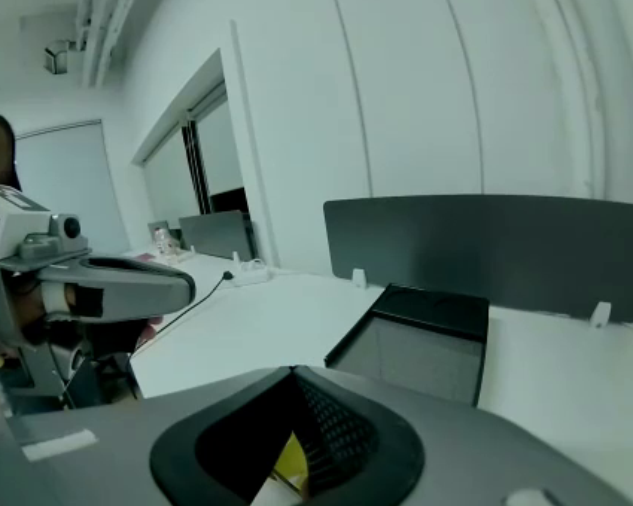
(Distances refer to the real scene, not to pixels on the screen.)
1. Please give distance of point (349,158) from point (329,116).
Approximately 0.149 meters.
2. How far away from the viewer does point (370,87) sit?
Approximately 0.549 meters.
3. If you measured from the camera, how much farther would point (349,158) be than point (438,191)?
Approximately 0.111 meters.
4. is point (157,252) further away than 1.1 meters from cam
Yes.
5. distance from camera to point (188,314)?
Approximately 0.619 meters.
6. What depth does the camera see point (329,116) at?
Approximately 0.648 meters.
